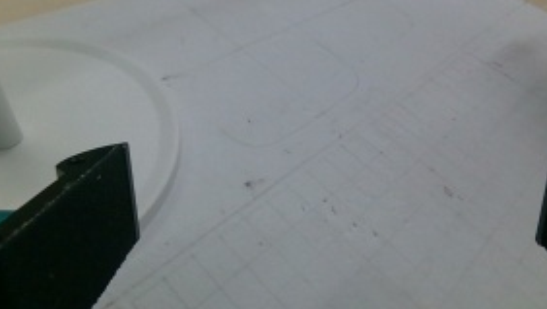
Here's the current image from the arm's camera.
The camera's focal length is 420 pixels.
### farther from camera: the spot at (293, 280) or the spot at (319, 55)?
The spot at (319, 55).

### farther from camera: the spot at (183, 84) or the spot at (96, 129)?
The spot at (183, 84).

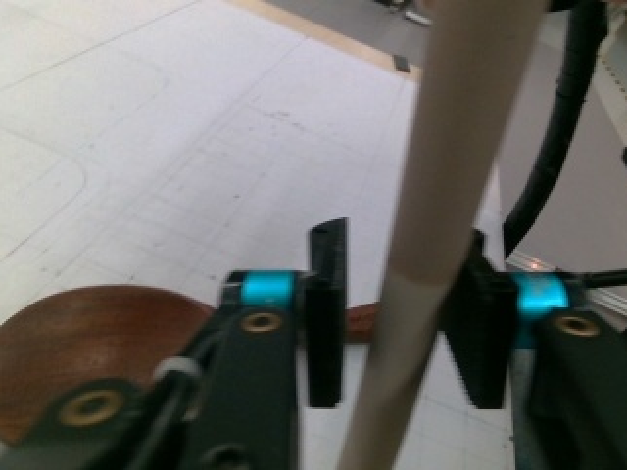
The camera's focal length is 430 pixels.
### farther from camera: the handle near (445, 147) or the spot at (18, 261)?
The spot at (18, 261).

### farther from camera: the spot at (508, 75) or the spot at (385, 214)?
The spot at (385, 214).

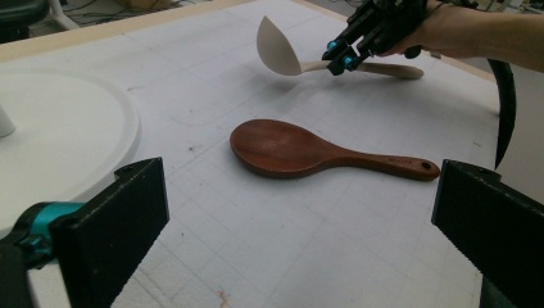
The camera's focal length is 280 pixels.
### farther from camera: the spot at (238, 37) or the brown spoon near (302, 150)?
The spot at (238, 37).

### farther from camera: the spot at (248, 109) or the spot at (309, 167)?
The spot at (248, 109).

